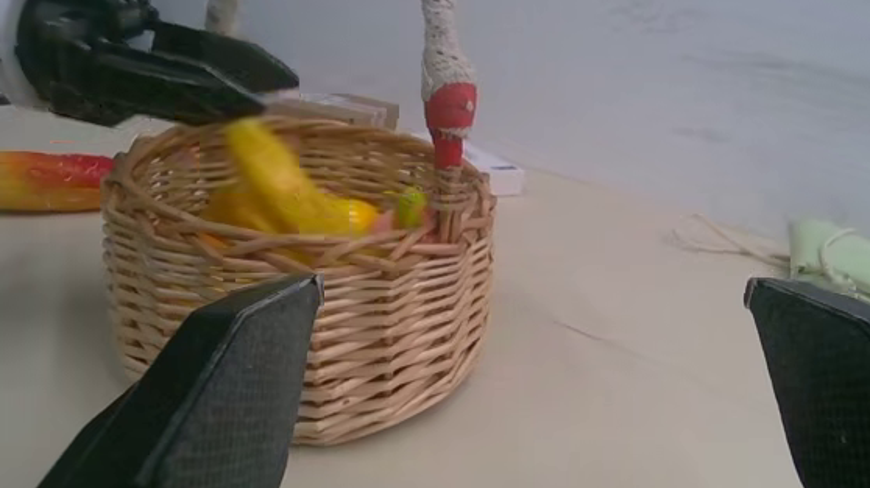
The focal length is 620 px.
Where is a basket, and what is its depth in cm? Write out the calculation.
Position in the image: (403, 315)
Endpoints: (108, 276), (490, 285)
Size in the image = sqrt((490 - 108)**2 + (285 - 276)**2) = 382 px
Physical size ~ 17.2 cm
Depth = focal length * physical size / size in the image = 620 * 17.2 / 382 = 27.9 cm
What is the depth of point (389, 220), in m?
0.384
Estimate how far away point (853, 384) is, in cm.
7.3
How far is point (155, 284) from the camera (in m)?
0.244
